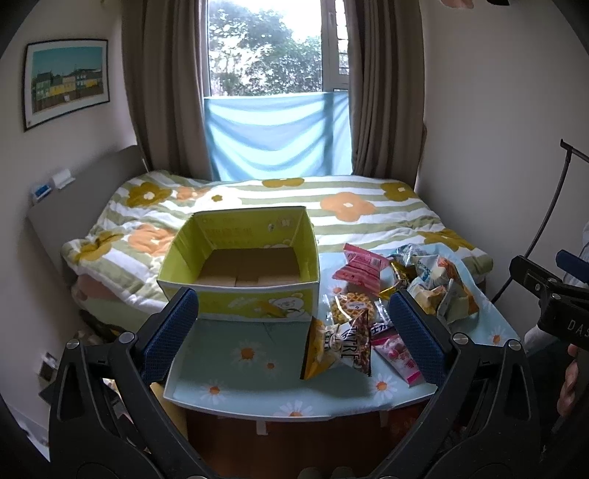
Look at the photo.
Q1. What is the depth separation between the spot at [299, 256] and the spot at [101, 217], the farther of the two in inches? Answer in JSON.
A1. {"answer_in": 17.6}

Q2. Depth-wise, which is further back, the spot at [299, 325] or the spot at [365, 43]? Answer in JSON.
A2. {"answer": "spot at [365, 43]"}

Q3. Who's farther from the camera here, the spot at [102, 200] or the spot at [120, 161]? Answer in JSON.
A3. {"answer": "spot at [120, 161]"}

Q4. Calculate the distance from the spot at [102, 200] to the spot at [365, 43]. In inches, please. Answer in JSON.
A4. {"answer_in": 81.6}

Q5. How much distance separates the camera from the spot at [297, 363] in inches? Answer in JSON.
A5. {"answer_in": 14.5}

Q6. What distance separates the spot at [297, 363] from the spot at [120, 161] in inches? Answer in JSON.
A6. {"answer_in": 68.8}

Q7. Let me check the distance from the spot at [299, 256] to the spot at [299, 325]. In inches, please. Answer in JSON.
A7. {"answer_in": 7.4}

